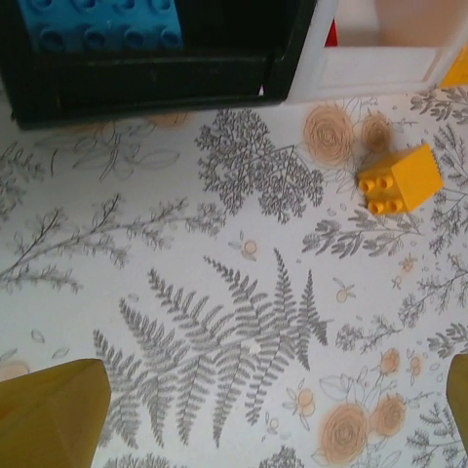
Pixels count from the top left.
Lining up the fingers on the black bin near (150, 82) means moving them 5 cm to the left and 6 cm up.
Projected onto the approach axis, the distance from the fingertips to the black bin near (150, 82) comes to 9 cm.
